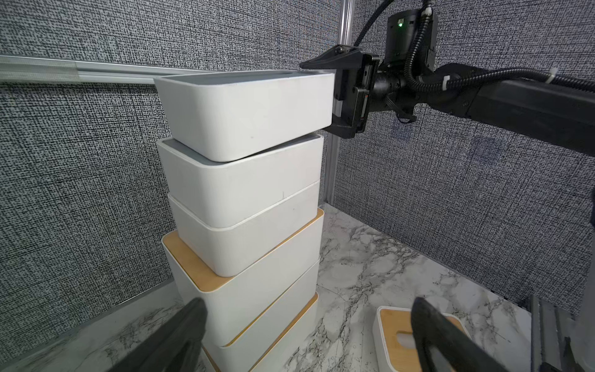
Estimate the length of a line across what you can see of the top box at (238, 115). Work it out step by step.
True size ~ 18.8 cm
Opposite edges: (167, 120), (331, 110)
Apparent size = sqrt((331 - 167)**2 + (120 - 110)**2) = 164 px
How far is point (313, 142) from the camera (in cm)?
27.0
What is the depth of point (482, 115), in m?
0.271
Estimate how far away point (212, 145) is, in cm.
17.7
